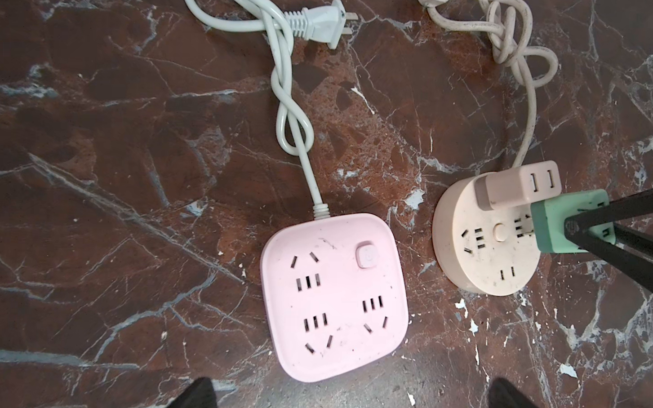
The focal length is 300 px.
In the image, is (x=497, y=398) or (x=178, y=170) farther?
(x=178, y=170)

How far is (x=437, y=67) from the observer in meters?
0.29

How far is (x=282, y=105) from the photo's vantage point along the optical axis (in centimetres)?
22.3

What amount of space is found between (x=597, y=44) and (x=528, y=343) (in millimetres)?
359

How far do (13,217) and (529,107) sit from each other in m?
0.41

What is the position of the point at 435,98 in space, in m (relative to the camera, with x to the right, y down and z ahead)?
(0.105, -0.093, 0.284)

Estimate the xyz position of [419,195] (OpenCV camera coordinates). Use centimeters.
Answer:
(8.5, -0.7, 26.6)

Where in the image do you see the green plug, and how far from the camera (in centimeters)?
(555,226), 21.7 centimeters

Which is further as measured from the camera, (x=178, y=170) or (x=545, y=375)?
(x=545, y=375)

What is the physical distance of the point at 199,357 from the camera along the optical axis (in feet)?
0.67

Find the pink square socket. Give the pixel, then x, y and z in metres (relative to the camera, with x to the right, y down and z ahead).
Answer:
(335,297), at (0.007, 0.060, 0.203)

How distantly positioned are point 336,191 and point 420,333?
135 millimetres

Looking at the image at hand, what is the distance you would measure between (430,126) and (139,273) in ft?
0.83

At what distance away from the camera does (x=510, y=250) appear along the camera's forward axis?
9.84 inches

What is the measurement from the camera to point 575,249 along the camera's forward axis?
210 millimetres

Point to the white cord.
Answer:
[283,73]

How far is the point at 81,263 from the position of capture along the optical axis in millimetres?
197

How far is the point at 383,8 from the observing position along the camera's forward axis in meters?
0.28

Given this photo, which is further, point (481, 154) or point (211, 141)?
point (481, 154)

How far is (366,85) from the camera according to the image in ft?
0.87
